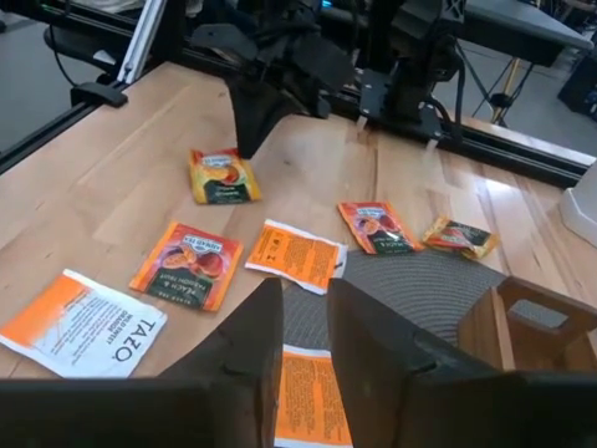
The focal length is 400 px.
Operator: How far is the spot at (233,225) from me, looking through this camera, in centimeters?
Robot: 35.6cm.
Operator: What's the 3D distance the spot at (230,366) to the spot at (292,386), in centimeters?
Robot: 20.6cm.
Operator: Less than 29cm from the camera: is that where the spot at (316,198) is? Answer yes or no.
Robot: No.
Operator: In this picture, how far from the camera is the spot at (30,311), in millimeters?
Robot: 237mm.
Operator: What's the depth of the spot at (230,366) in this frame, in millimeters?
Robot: 60mm.
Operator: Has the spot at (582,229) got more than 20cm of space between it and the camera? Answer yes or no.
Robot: Yes.
